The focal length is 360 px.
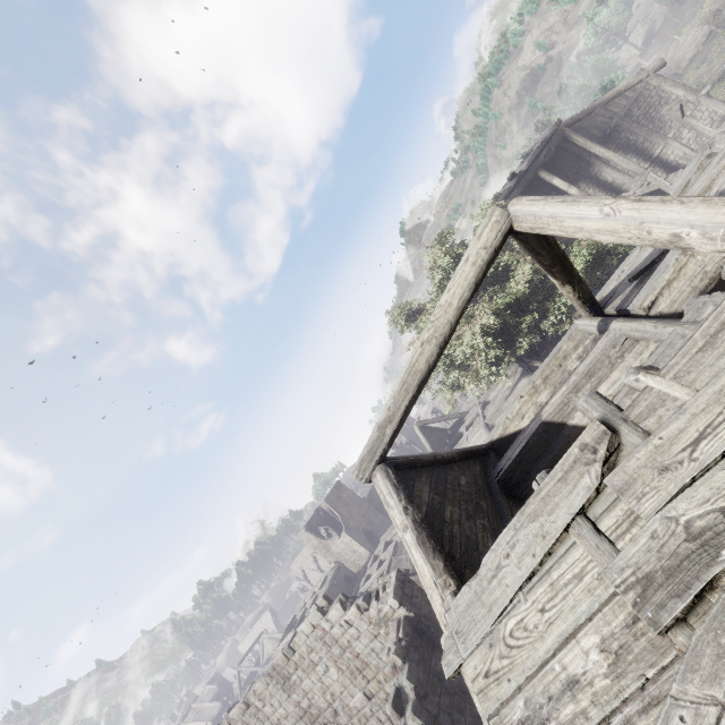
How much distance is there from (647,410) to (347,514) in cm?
4500

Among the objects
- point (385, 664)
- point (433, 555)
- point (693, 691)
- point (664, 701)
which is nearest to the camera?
point (693, 691)

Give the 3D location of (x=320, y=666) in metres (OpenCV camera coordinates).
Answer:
(-1.51, 10.80, 12.88)

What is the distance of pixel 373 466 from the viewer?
6.57m

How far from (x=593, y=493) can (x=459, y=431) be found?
27.3m

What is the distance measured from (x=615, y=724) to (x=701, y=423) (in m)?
2.20

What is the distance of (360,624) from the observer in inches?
483

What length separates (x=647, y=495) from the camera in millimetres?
2746

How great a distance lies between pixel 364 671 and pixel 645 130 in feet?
98.3

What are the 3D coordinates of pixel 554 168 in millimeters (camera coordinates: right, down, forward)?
(11885, -12025, 22438)

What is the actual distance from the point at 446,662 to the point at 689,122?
982 inches

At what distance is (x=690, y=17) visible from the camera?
2247 inches

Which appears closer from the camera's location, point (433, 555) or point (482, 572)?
point (482, 572)

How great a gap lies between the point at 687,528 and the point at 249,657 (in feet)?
282

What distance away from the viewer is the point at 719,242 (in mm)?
2900

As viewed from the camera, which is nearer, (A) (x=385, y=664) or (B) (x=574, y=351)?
(B) (x=574, y=351)

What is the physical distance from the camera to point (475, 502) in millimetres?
7023

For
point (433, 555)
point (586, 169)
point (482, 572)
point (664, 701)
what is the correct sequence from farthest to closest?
1. point (586, 169)
2. point (433, 555)
3. point (482, 572)
4. point (664, 701)

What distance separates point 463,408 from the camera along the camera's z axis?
5741 cm

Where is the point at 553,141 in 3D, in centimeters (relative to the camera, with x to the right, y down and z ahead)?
(1072, -1244, 2036)

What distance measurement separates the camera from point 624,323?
693 centimetres

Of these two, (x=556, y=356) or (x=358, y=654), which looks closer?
(x=556, y=356)

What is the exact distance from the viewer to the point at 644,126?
68.0ft
